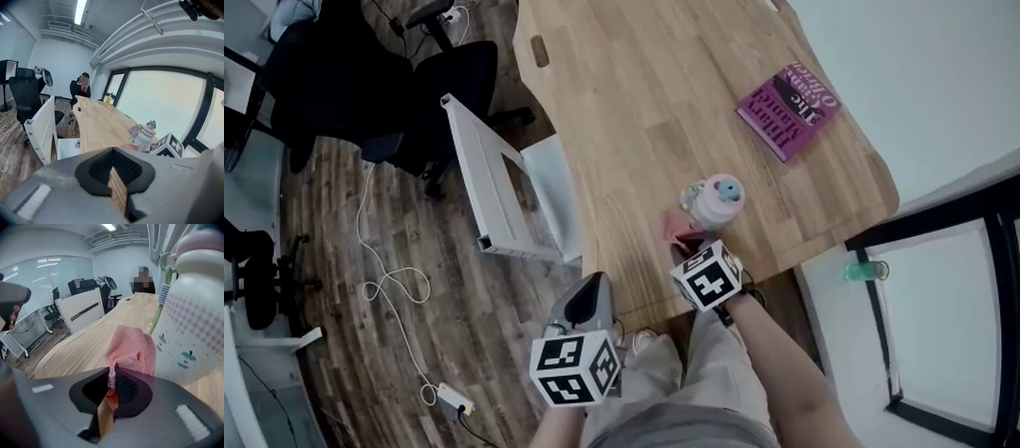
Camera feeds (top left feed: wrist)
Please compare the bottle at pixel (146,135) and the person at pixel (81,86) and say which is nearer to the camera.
The bottle sits closer.
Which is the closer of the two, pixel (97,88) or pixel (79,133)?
Pixel (79,133).
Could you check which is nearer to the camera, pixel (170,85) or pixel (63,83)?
Pixel (170,85) is nearer the lens.
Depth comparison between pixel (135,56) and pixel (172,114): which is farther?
Pixel (135,56) is further away.
